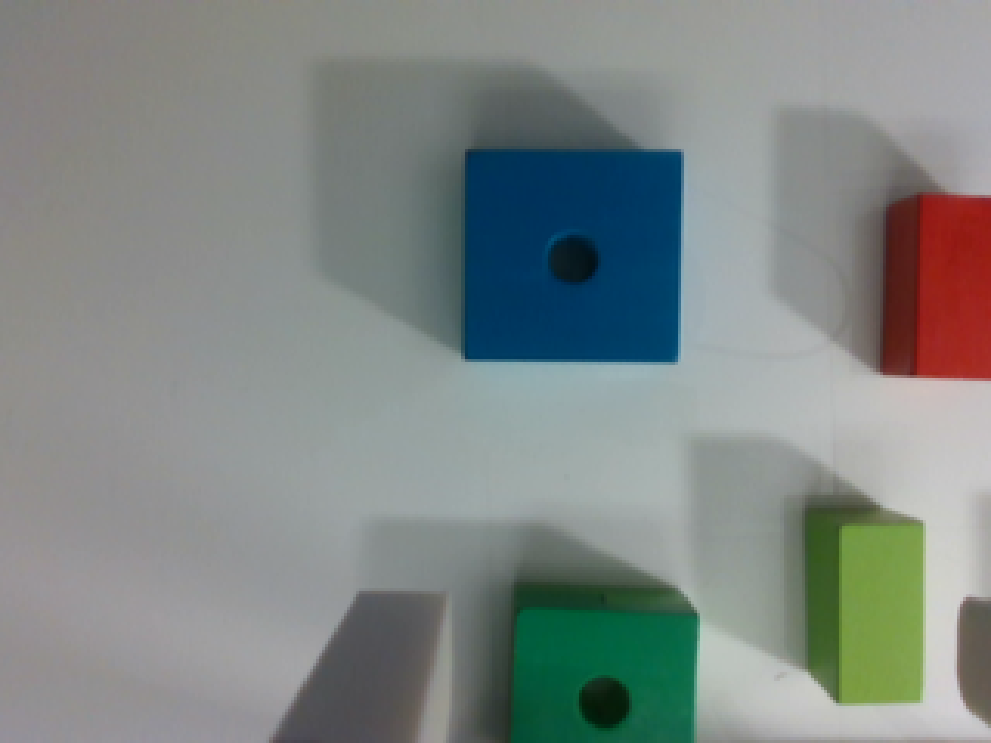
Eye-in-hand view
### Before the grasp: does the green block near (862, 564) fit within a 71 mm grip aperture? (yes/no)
Yes

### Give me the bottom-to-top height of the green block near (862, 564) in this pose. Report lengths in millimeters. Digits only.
30

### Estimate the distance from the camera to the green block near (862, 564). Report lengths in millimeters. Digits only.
309

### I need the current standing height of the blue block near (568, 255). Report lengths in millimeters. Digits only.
30

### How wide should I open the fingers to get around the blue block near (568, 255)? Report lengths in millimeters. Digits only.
69

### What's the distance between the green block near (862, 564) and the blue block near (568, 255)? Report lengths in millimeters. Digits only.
139

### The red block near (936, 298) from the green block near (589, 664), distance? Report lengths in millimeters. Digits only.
162

